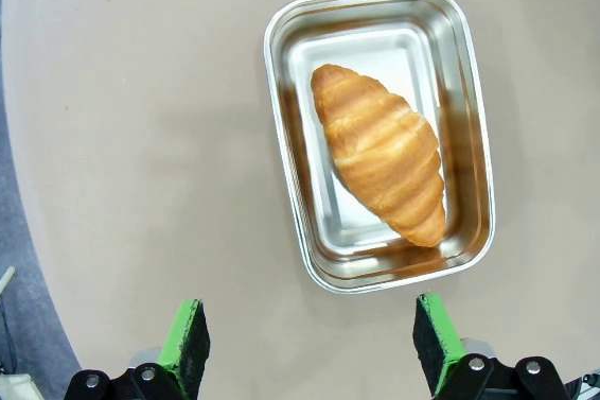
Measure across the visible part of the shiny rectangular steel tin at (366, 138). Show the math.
True size ≈ 13.9 cm
Endpoints: (281, 153), (483, 119)
Apparent size = √((483 - 281)² + (153 - 119)²) = 205 px
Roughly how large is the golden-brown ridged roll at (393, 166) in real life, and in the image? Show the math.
True size ≈ 14.7 cm
Endpoints: (338, 66), (437, 244)
Apparent size = √((437 - 338)² + (244 - 66)²) = 204 px
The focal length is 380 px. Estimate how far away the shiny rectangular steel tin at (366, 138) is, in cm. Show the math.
Depth = focal length · true size / apparent size = 380 · 13.9 / 205 = 25.8 cm
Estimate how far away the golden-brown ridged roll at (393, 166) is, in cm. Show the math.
Depth = focal length · true size / apparent size = 380 · 14.7 / 204 = 27.4 cm
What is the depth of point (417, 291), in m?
0.309
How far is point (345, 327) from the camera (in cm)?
31.2
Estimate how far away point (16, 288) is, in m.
1.220
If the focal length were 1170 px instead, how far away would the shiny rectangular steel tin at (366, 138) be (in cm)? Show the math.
Depth = focal length · true size / apparent size = 1170 · 13.9 / 205 = 79.3 cm
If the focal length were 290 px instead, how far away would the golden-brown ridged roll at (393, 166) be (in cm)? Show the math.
Depth = focal length · true size / apparent size = 290 · 14.7 / 204 = 20.9 cm
